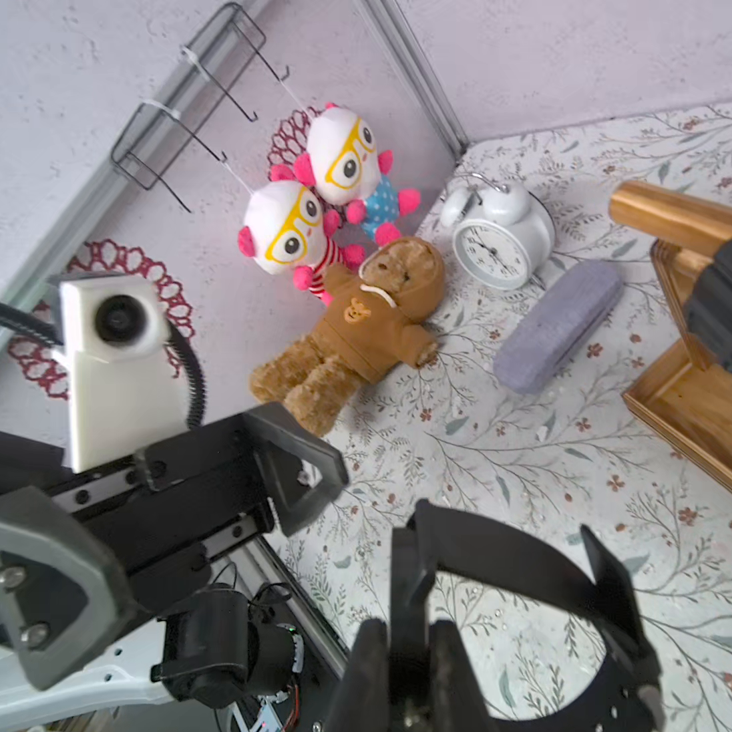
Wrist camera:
Does the white alarm clock measure narrower than 50 millimeters? Reply YES or NO.
NO
Quick check: is the grey pouch more than 40 millimeters wide? Reply YES or NO.
YES
Imagine sliding the grey pouch at pixel x=580, y=298 to where the white alarm clock at pixel x=500, y=221 is: how far left/right, up/down and forward/back does it go, by the camera's axes? No need to be exact.
78 millimeters to the left, 78 millimeters up, 14 millimeters forward
